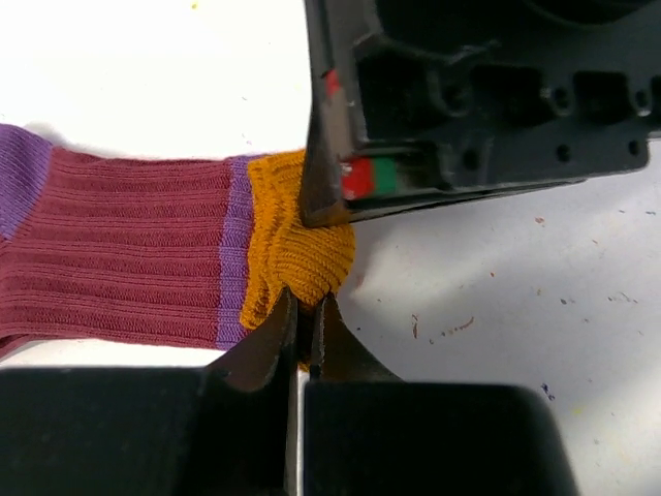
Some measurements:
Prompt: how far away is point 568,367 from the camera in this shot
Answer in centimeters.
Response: About 14.5 cm

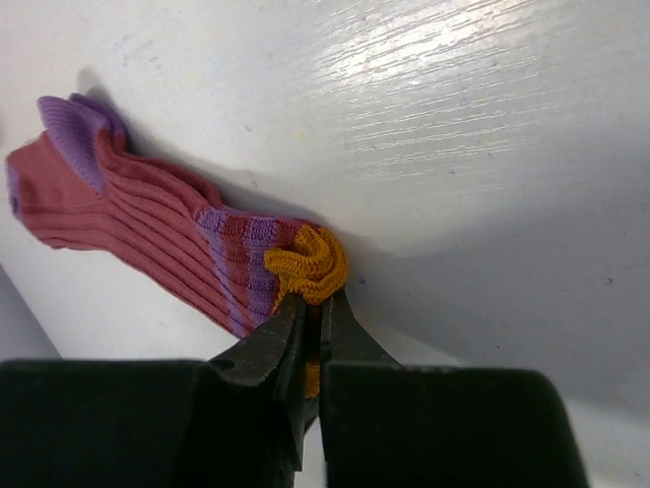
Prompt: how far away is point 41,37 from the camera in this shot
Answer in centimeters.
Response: About 19.6 cm

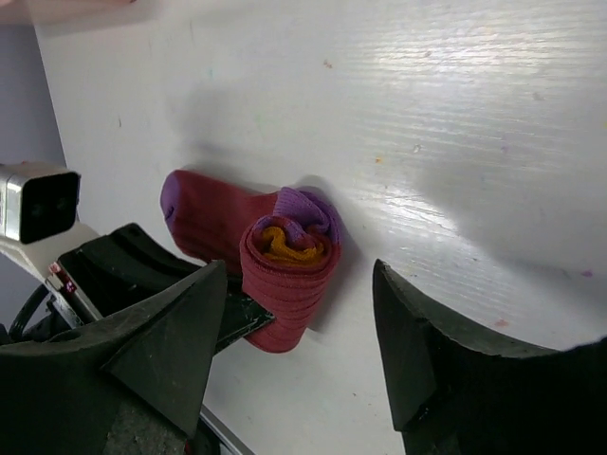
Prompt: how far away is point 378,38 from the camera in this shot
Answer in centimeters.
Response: About 16.7 cm

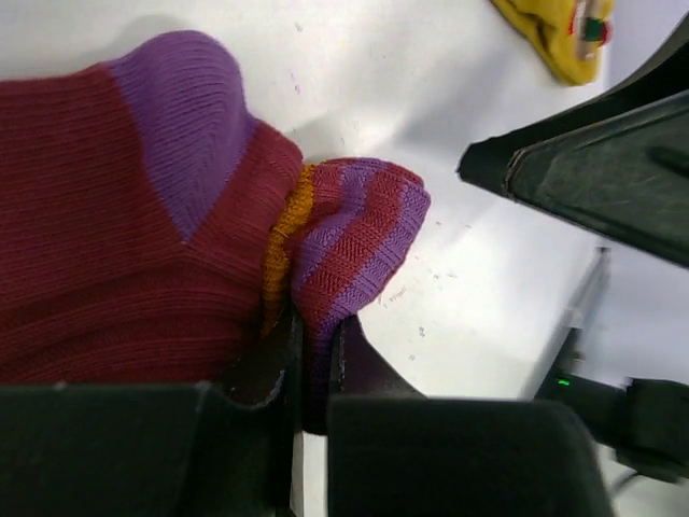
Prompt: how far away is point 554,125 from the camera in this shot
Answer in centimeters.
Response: About 16.6 cm

